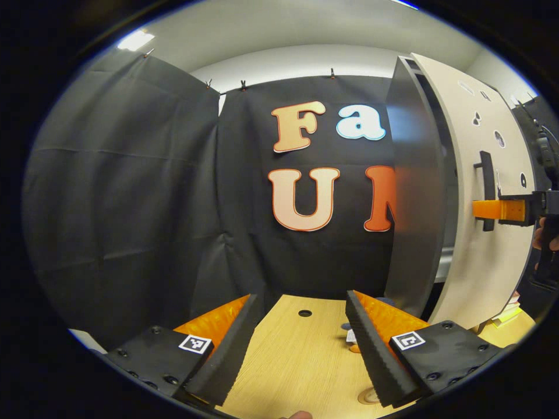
The spot at (424, 284) is at a depth of 10.7 inches.
Relative to the camera, the spot at (287, 248) is deeper than the spot at (428, 188) by 21.9 inches.
The segment joining the spot at (281, 171) and the spot at (338, 290) has a length of 26.9 inches.
From the lens, the spot at (338, 290) is about 30.1 inches away.
